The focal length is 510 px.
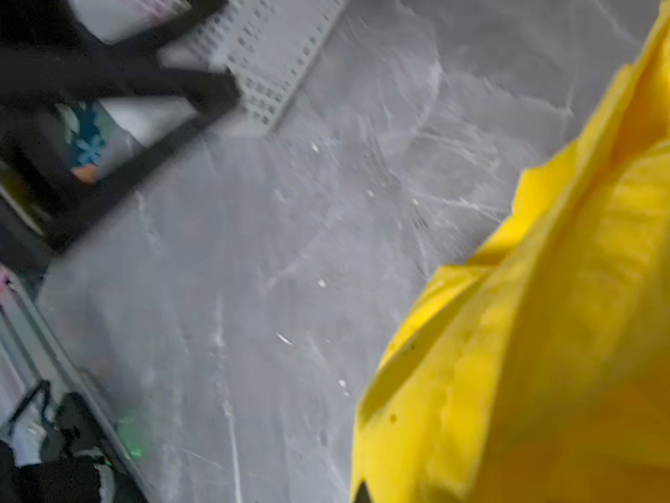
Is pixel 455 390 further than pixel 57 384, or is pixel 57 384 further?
pixel 57 384

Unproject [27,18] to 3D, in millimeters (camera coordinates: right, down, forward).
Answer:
(-113, -82, 197)

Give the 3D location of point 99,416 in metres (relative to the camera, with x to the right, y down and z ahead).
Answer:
(-0.224, 0.147, 0.535)

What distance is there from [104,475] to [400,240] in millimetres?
340

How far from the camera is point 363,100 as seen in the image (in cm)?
39.5

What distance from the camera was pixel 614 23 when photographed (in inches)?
11.28

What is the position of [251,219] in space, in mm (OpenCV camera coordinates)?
(-68, -28, 452)

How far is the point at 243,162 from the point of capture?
0.469 meters

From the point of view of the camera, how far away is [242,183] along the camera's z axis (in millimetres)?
466

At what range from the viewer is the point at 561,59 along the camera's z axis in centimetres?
30.3

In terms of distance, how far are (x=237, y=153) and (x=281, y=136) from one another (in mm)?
53

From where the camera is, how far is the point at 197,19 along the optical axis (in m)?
0.209

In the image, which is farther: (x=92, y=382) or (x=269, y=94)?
(x=92, y=382)

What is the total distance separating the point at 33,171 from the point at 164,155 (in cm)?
3.6

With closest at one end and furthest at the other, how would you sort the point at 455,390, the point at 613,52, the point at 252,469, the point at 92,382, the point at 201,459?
1. the point at 455,390
2. the point at 613,52
3. the point at 252,469
4. the point at 201,459
5. the point at 92,382

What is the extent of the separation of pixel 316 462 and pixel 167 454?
16.3cm

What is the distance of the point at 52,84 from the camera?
5.63 inches

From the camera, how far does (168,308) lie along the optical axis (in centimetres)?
50.1

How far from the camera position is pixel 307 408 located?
38.6 centimetres

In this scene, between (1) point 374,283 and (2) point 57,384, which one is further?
(2) point 57,384

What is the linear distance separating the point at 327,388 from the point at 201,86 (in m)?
0.260

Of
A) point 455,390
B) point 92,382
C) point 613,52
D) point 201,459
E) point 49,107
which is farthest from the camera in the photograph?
point 92,382

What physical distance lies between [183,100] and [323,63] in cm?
28.3
